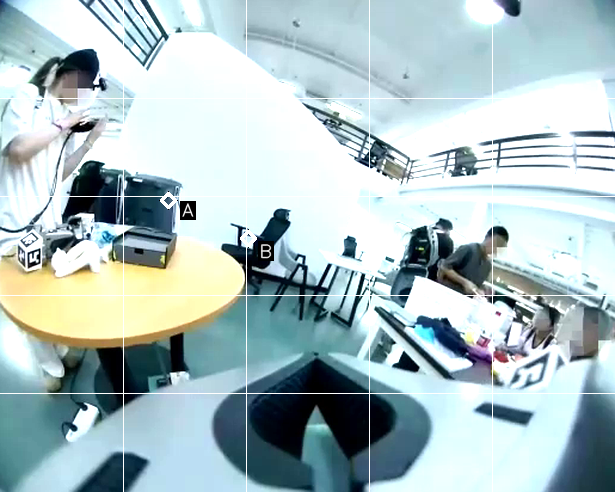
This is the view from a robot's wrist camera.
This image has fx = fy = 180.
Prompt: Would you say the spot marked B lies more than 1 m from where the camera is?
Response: Yes

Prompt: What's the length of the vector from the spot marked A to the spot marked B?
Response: Roughly 1.07 m.

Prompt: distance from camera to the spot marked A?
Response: It's 1.66 m away.

